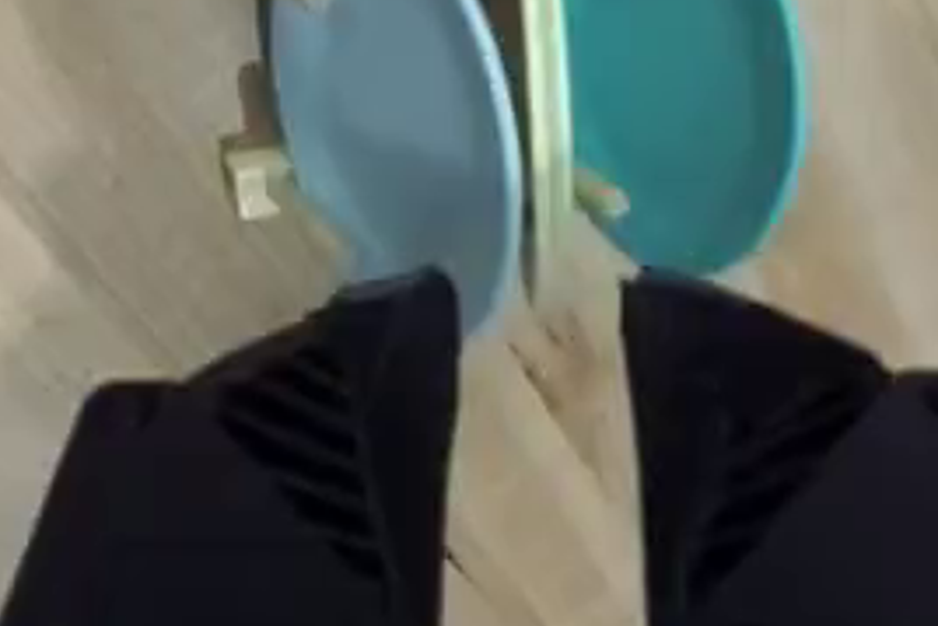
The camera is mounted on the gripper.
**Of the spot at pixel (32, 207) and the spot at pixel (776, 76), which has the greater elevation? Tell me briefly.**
The spot at pixel (776, 76) is higher.

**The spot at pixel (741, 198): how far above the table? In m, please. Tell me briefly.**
It's 0.103 m up.

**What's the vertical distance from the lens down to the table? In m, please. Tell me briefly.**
It's 0.349 m up.

